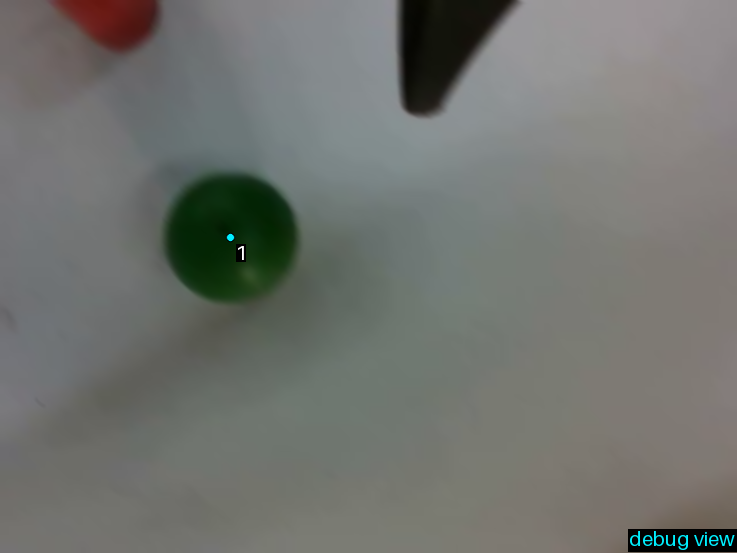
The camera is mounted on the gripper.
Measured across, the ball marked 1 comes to 4.2 cm.
